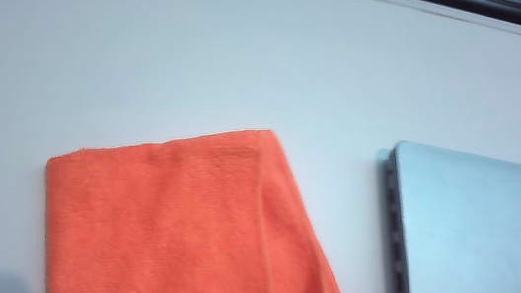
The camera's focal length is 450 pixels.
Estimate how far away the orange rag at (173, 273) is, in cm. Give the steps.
True span: about 16.2 cm
Opposite edges: (48, 288), (324, 256)
Apparent span = sqrt((324 - 48)^2 + (288 - 256)^2) = 278 px
Depth = focal length * true span / apparent span = 450 * 16.2 / 278 = 26.2 cm
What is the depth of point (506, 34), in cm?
46.4
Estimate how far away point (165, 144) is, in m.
0.293
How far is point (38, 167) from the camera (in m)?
0.289
